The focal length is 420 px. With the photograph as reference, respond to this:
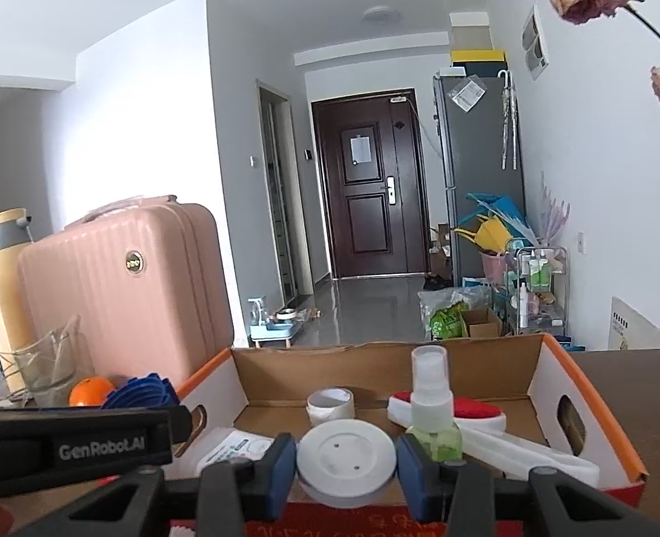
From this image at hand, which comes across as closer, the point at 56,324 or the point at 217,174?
the point at 56,324

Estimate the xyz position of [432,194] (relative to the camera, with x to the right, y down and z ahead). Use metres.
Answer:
(1.136, -0.862, 4.597)

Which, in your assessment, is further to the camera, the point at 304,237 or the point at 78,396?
the point at 304,237

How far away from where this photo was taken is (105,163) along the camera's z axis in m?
2.97

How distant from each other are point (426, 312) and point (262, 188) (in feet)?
5.68

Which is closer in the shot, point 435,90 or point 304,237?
point 435,90

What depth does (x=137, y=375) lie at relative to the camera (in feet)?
1.60

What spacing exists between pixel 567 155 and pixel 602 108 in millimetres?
507

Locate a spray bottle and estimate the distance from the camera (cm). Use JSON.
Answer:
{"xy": [432, 416], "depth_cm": 19.7}

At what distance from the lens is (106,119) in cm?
290.0

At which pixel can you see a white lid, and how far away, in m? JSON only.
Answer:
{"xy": [346, 464], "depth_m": 0.124}

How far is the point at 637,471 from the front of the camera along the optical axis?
5.99 inches

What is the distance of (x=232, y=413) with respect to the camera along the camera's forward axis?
412 millimetres

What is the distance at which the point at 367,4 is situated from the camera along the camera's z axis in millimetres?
3242

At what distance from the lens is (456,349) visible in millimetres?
385

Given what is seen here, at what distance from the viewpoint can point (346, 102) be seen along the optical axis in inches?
182.87

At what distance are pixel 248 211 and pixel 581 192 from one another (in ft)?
7.73

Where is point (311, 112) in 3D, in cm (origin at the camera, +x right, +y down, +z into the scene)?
(-23.0, -188.5, 477.5)

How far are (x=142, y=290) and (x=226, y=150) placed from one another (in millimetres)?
2633
